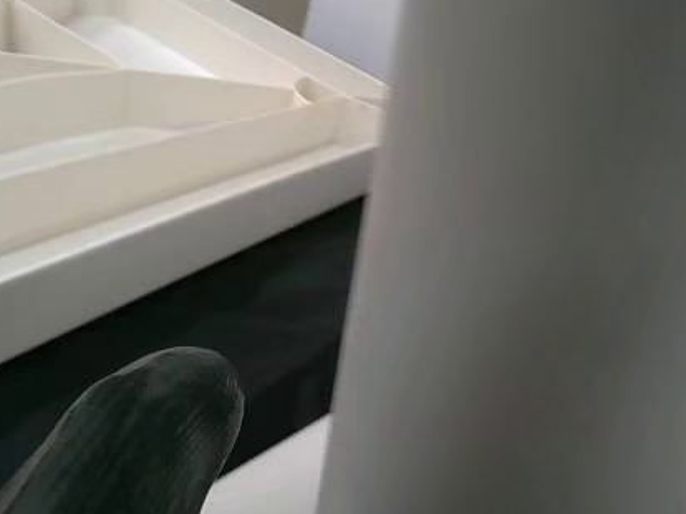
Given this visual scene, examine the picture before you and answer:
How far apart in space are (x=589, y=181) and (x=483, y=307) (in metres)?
0.012

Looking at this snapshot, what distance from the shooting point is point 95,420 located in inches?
2.73

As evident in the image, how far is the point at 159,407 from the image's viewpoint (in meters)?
0.074

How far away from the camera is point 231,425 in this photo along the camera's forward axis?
0.294 ft

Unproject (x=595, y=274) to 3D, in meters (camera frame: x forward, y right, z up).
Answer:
(0.050, 0.019, -0.001)

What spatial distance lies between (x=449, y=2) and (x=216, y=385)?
5.4 centimetres

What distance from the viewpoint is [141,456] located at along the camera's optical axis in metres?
0.068

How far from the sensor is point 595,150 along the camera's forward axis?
0.164 ft

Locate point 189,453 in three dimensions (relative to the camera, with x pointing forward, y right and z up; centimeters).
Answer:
(7.5, -1.7, -2.2)

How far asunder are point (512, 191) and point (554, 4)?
0.53 inches

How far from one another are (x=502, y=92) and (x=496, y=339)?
1.9 cm

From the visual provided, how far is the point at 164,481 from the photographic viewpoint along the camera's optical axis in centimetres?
7.0

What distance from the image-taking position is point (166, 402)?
76 mm

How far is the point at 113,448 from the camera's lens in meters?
0.066

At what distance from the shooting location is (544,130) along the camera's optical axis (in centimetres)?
5.1

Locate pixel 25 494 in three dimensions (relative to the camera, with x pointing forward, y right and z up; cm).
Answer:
(6.1, -2.9, -2.1)
